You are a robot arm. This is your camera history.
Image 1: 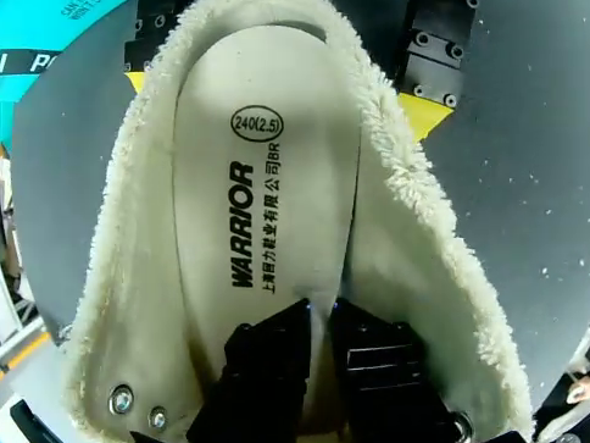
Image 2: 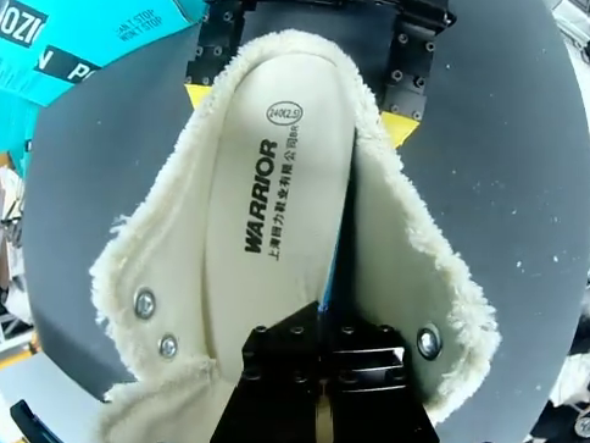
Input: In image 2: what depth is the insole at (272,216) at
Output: around 10.8 centimeters
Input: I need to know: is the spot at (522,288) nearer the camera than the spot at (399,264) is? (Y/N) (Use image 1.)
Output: N
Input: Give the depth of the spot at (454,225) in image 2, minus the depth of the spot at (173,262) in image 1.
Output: 4.1 centimeters
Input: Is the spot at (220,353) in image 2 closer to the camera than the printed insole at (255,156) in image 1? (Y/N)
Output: N
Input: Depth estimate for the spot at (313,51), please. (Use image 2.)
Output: around 9.5 centimeters
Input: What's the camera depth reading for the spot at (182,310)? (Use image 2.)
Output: around 8.8 centimeters
